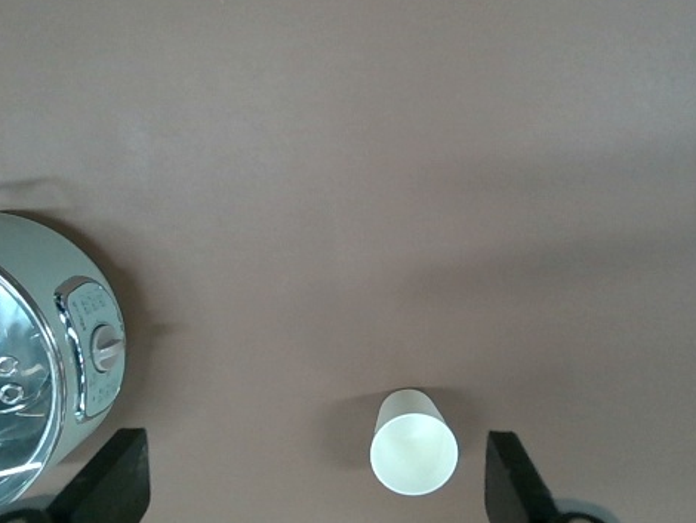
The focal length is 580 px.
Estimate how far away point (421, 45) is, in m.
0.532
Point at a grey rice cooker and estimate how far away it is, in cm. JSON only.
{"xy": [0, 326], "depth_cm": 52.1}
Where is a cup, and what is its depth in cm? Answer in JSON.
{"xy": [415, 452], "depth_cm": 52.3}
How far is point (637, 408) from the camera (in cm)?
58.0
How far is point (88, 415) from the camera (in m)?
0.483
